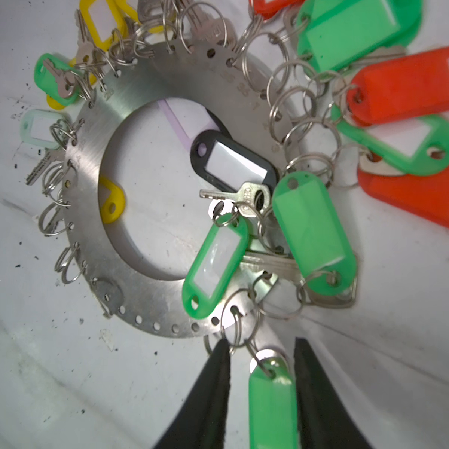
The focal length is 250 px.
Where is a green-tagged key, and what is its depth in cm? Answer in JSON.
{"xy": [417, 144], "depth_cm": 9.3}
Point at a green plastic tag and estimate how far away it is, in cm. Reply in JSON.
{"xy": [350, 27], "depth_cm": 10.1}
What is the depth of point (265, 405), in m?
0.107
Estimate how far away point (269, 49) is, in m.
0.120
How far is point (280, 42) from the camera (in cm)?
11.8
